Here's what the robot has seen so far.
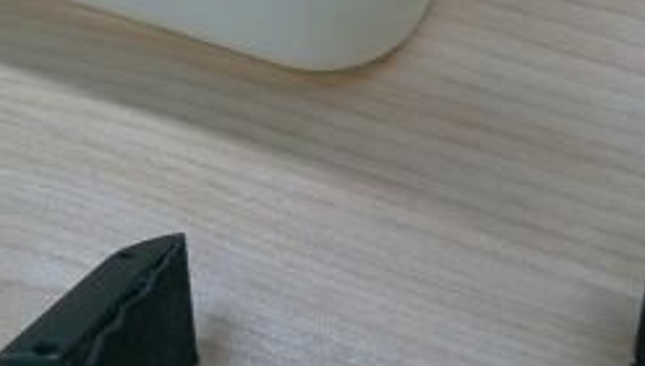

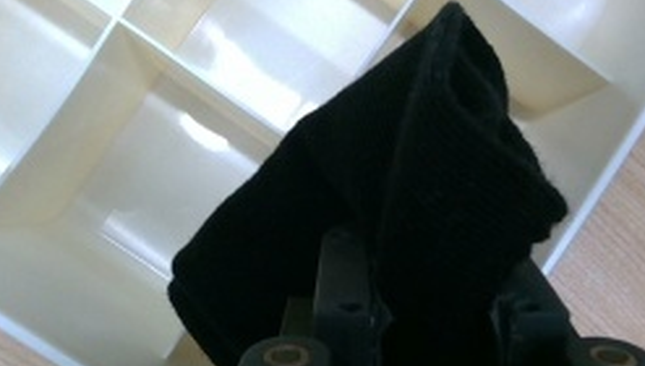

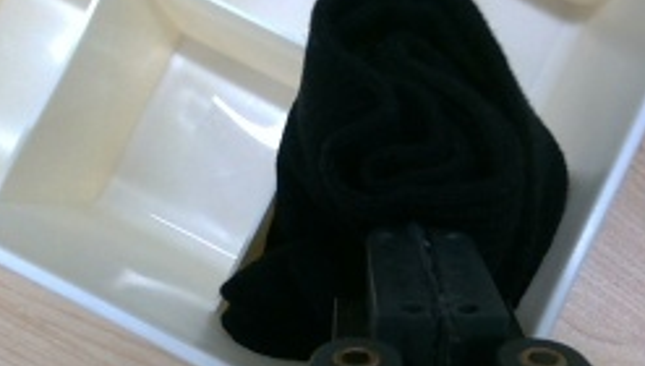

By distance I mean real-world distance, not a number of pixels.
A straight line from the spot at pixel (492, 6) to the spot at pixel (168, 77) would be 10.4 centimeters long.
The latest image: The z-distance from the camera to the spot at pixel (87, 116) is 17.3 centimeters.
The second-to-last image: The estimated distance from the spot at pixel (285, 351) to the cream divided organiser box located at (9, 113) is 16.3 centimeters.
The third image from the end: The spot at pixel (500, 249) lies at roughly 10.8 centimeters from the camera.
